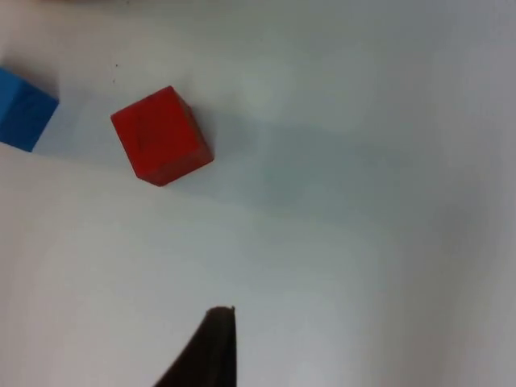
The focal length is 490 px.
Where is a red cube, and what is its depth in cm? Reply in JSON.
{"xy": [160, 135], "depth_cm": 34.1}
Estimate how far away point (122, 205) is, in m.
0.389
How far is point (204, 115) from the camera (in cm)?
38.9
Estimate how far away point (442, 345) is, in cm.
34.5
